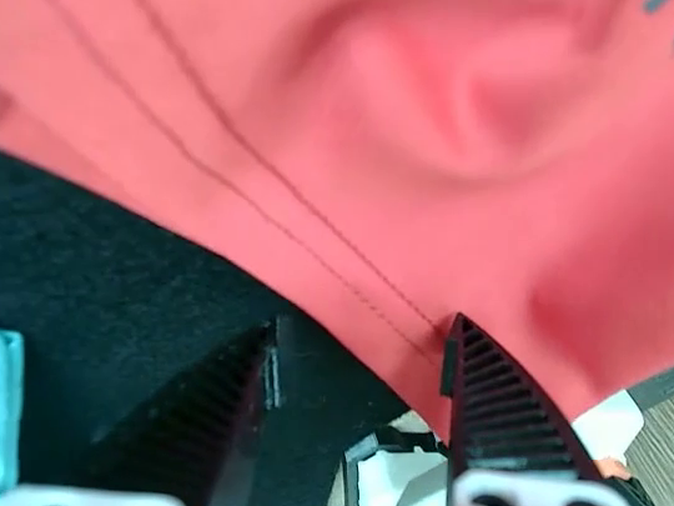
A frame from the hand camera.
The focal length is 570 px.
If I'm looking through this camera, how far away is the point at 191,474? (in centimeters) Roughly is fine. 8 centimeters.
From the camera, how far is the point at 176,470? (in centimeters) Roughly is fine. 8 centimeters.
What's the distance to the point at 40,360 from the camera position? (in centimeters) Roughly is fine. 14 centimeters.
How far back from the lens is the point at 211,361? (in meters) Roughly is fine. 0.11 meters.
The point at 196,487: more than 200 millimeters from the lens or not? No.
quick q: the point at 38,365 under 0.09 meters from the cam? No.
